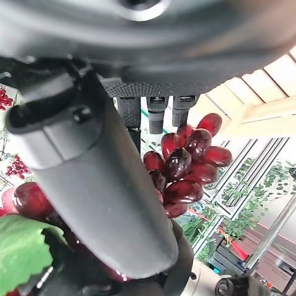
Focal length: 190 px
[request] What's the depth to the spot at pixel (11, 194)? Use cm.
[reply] 12.5
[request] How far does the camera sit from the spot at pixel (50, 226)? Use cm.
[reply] 10.4
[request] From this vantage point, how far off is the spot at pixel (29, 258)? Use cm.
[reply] 9.2
